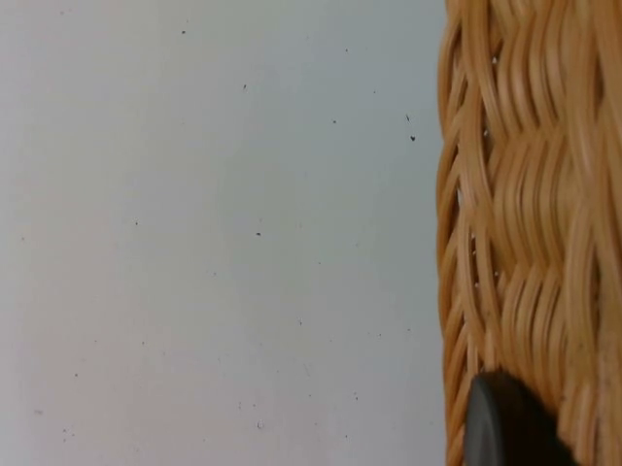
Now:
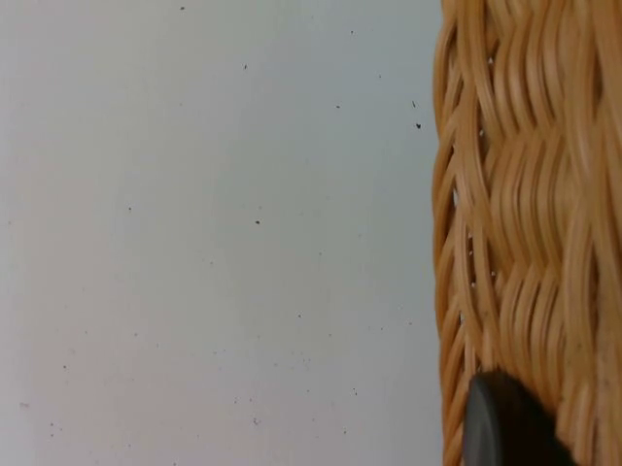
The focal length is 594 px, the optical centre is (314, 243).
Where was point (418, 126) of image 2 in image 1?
[412, 139]
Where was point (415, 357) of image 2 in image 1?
[414, 363]
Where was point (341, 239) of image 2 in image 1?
[340, 248]
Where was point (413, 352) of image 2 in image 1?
[412, 358]
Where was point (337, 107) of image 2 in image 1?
[335, 121]
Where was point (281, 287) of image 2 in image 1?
[282, 296]
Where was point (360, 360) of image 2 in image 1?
[360, 366]
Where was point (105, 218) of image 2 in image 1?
[113, 231]
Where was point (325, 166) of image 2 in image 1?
[324, 178]
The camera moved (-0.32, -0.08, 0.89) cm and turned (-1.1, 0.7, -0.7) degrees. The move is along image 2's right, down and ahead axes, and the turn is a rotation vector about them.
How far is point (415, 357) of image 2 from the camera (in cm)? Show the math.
Match in image 1: (414, 363)
Lens distortion: small
With the camera's turn undone = (414, 363) rotated by (1.1, -0.7, 0.7) degrees = (405, 352)
Parallax in x = 405 − 415 = -10 px
Pixels from centre = 405 − 314 = 91 px
Depth = (focal length × move right − pixels from centre × move ahead) ÷ parallax = (594 × (-0.32) − 91 × 0.89) ÷ (-10) = (-190.08 − 80.99) ÷ (-10) = -271.07 ÷ (-10) = 27.1 cm
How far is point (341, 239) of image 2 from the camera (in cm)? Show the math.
Match in image 1: (340, 248)
Lens distortion: small
With the camera's turn undone = (340, 248) rotated by (1.1, -0.7, 0.7) degrees = (333, 237)
Parallax in x = 333 − 341 = -8 px, too small to triangulate
Depth by eye ≈ 26.6 cm
